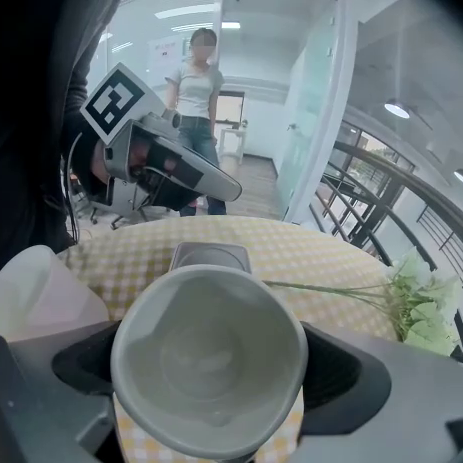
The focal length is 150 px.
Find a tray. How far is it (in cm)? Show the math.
Position in the image: (211, 258)
Edges: (173, 255), (248, 258)
Apparent span = √((248 - 173)² + (258 - 255)²) = 75 px
Physical span ≈ 9.1 cm
Distance from the camera = focal length · physical span / apparent span = 150 · 9.1 / 75 = 18.2 cm
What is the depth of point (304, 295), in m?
0.165
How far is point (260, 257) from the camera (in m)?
0.205
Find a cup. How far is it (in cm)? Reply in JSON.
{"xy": [208, 358], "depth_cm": 9.5}
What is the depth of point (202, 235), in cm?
23.1
